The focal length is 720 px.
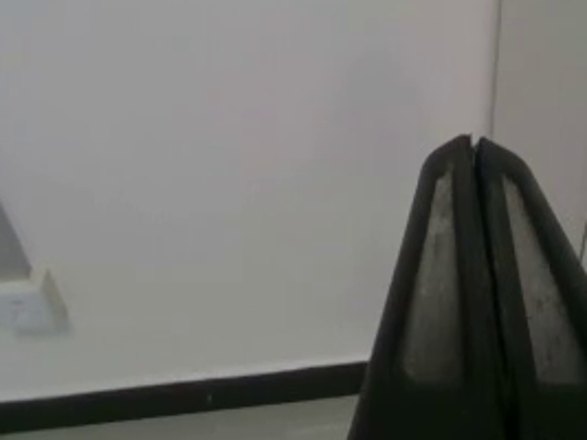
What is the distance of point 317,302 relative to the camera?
967mm

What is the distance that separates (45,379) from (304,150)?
1.691 ft

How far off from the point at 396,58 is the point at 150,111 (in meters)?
0.262

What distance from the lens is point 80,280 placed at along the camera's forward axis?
0.932 m

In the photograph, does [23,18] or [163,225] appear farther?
[163,225]

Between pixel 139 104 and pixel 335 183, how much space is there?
23.0 centimetres

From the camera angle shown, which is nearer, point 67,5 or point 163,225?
point 67,5

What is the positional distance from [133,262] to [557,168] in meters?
0.545

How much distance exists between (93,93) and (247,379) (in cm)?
48.1

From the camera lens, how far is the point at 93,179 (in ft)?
2.730

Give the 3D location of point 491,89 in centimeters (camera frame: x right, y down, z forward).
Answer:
(21.7, -14.3, 75.5)

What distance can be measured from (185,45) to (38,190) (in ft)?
0.814

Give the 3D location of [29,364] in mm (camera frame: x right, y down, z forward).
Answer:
(-342, 190, 1029)

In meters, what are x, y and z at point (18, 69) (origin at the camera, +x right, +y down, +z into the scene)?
(-0.262, -0.148, 0.744)

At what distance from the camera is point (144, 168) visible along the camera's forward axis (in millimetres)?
821

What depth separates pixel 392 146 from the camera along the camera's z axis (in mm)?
805

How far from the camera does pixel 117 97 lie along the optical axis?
765 mm

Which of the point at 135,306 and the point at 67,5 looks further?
the point at 135,306

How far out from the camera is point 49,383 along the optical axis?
1.057 metres

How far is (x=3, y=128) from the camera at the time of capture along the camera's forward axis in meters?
0.789

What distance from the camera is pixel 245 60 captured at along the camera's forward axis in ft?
2.415
